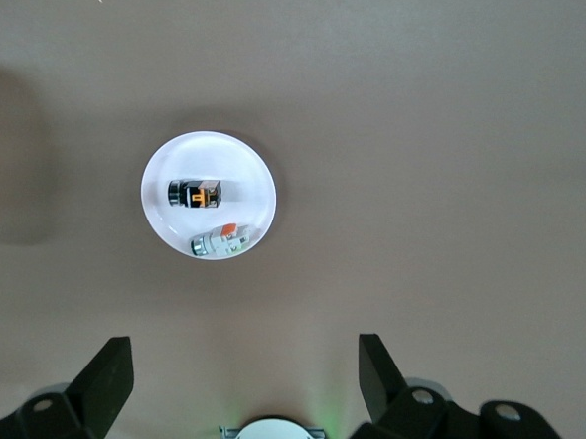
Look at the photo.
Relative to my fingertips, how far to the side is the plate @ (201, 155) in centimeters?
Looks like 7.8 centimetres to the left.
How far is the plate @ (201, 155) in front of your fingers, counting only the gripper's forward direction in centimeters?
36.2 centimetres or so.
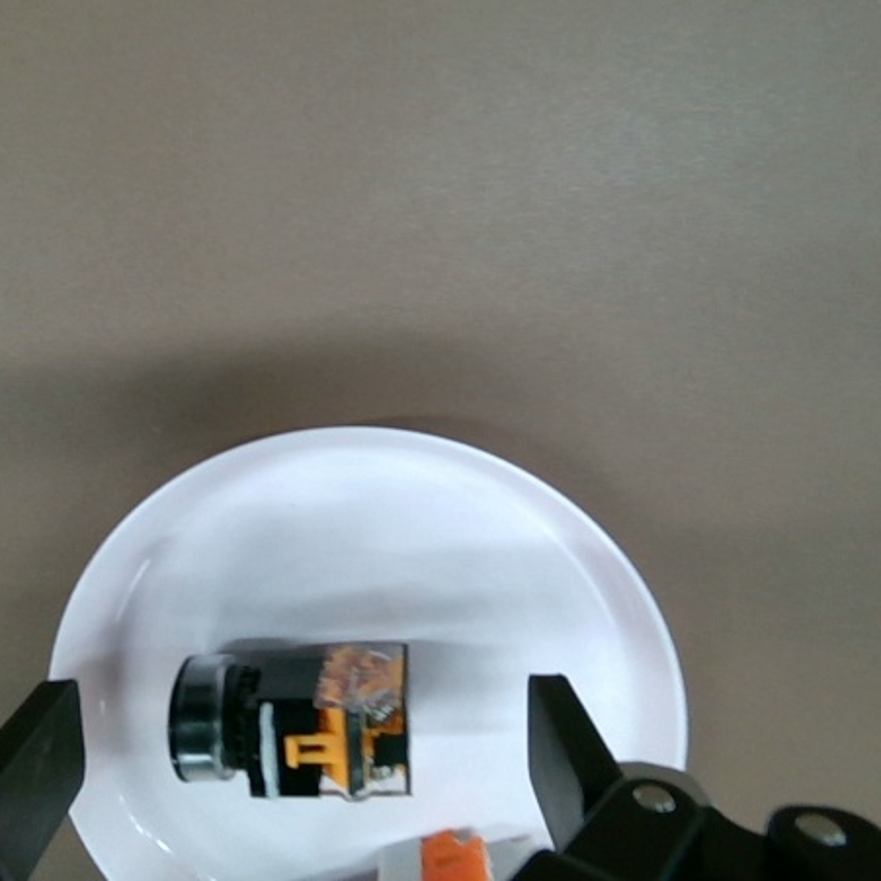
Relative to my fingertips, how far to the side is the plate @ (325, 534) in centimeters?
Looks like 0.3 centimetres to the right.
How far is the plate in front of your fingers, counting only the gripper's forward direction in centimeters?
6.0 centimetres or so.
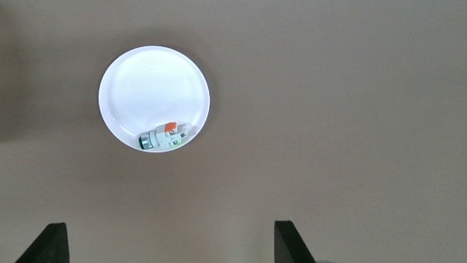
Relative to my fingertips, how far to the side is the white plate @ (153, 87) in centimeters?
Looks like 5.4 centimetres to the left.
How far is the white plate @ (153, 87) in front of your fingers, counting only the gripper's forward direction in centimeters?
43.1 centimetres or so.
